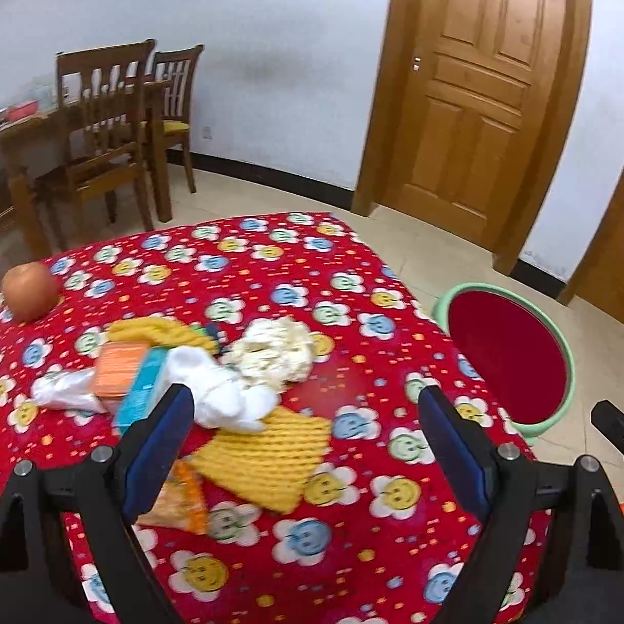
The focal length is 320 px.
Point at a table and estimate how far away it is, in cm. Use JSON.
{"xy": [260, 265], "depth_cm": 38.1}
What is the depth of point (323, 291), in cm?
35.5
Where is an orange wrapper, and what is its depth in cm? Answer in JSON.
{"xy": [181, 501], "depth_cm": 15.4}
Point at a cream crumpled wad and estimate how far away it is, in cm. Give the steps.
Pixel: (273, 350)
Opposite edges: (247, 327), (300, 381)
Size in pixels = √((300 - 247)² + (381 - 327)²) = 76 px
Real size ≈ 5.9 cm
Depth = focal length × real size / size in pixels = 320 × 5.9 / 76 = 24.8 cm
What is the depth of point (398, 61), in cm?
118.1
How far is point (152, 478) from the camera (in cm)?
6.9
